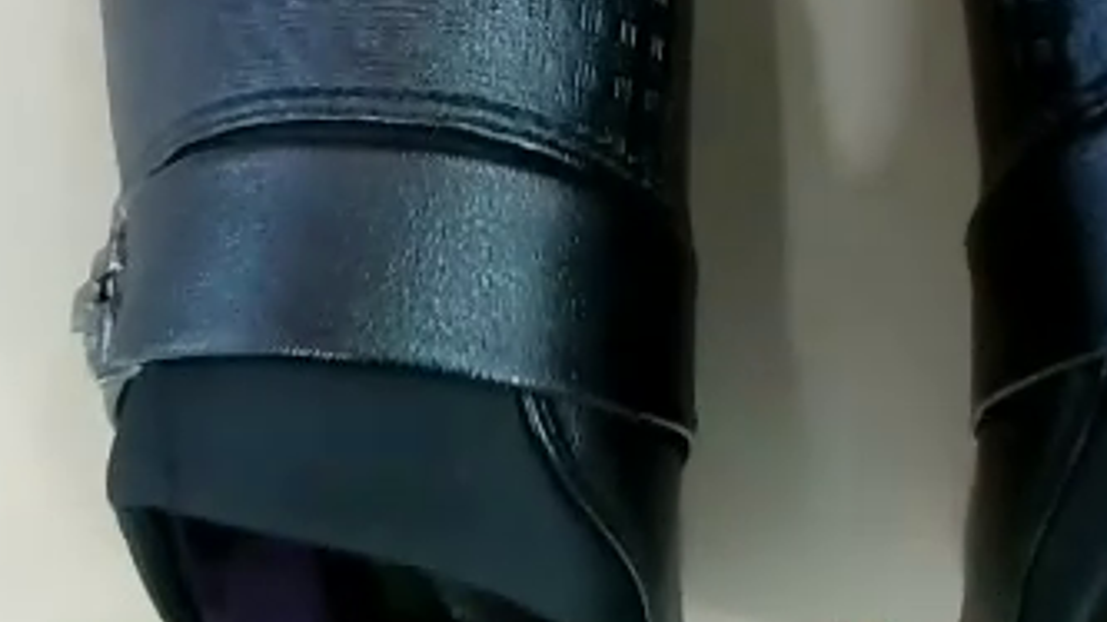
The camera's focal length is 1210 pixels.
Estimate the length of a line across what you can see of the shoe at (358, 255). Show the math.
Physical size ≈ 6.5 cm
Endpoints: (117, 257), (689, 253)
Size in pixels = √((689 − 117)² + (257 − 253)²) = 572 px
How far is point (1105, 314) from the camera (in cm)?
10.5
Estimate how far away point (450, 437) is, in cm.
11.4
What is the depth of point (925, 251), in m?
0.193
